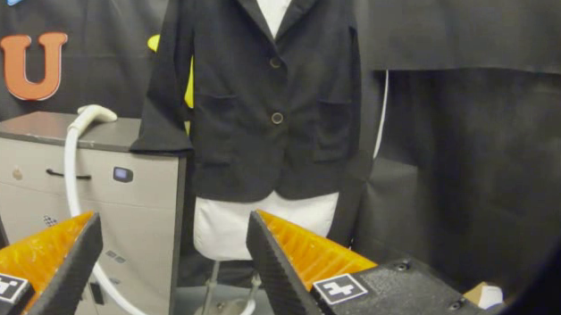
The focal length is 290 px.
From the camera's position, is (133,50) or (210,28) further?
(133,50)

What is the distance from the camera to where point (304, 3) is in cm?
55.1

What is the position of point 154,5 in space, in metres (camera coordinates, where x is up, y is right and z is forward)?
(0.611, -0.412, 0.804)

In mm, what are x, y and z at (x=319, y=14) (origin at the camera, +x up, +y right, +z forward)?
(356, 112, 579)

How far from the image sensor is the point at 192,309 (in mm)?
1020

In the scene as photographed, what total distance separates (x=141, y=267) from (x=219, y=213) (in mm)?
312

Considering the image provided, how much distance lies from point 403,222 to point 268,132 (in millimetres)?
882

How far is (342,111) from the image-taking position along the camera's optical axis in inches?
24.97

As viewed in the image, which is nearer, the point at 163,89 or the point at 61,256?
the point at 61,256

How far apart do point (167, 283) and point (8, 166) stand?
0.55 m

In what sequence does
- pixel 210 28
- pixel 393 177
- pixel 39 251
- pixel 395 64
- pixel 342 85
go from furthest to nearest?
pixel 393 177 → pixel 395 64 → pixel 342 85 → pixel 210 28 → pixel 39 251

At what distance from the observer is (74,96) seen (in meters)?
0.80

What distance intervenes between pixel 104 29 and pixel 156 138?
0.62 meters

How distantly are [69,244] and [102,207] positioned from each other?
1.848 feet

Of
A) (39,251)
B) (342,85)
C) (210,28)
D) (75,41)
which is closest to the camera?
(39,251)

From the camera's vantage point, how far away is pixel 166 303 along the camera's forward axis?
0.73 metres

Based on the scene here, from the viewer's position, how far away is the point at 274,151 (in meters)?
0.60

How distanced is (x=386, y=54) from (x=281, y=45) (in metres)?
0.69

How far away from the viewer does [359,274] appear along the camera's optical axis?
0.10 meters

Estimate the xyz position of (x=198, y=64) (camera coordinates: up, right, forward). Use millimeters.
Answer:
(212, -158, 529)

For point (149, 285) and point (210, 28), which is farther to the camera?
point (149, 285)

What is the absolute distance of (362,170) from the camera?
1.26 m

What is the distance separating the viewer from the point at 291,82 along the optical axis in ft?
1.93
